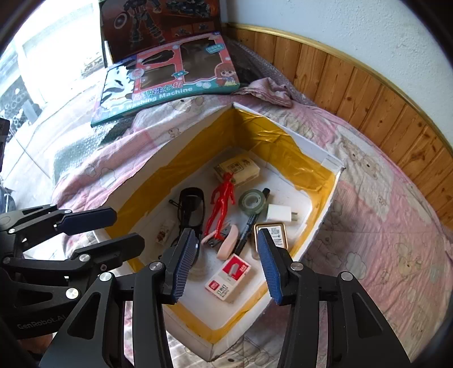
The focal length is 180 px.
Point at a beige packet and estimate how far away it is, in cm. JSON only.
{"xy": [239, 168], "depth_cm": 33.0}
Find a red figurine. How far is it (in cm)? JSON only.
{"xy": [222, 202], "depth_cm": 28.8}
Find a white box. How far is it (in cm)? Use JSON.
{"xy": [307, 240], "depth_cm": 17.0}
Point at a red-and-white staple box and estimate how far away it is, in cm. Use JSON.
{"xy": [229, 278], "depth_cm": 23.8}
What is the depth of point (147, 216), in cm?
29.0
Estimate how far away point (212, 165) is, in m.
0.357
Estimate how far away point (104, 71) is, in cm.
44.7
